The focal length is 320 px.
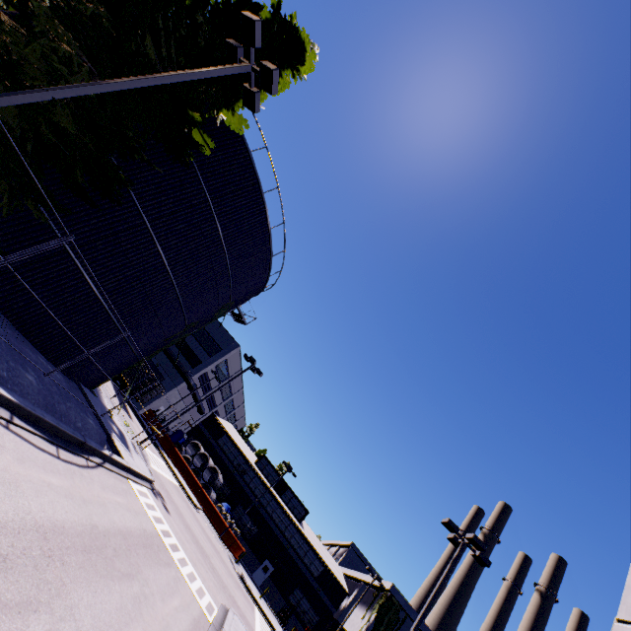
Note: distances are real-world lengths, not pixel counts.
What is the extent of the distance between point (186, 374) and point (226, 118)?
34.7m

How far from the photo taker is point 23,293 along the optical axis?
1186 cm

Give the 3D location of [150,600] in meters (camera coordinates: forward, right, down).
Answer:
(8.20, -4.29, 7.41)

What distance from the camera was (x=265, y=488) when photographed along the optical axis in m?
44.9

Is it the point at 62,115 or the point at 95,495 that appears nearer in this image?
the point at 62,115

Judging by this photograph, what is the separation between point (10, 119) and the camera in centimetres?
839

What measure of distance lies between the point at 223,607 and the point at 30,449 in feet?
44.0

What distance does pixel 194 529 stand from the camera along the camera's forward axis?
74.0 feet

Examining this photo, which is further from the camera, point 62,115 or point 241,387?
point 241,387

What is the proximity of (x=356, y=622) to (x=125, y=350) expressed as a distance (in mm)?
39885

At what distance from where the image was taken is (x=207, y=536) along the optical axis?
26.6 meters

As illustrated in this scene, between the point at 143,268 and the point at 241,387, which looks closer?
the point at 143,268

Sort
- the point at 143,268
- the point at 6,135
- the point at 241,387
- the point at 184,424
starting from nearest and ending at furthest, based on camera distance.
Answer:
the point at 6,135 < the point at 143,268 < the point at 184,424 < the point at 241,387

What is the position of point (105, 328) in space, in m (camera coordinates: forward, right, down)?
(14.65, -9.77, 0.62)

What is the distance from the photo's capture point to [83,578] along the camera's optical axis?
6.06 meters

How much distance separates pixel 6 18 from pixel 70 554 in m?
13.5

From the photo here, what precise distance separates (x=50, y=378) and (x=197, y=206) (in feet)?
30.8

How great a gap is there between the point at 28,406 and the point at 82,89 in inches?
310

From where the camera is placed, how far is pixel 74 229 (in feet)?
40.4

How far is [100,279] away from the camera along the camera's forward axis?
13.4 meters

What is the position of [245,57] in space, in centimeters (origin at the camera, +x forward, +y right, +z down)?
(1196, -264, -977)

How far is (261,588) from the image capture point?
1583 inches

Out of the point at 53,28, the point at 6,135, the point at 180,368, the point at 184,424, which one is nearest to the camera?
the point at 6,135
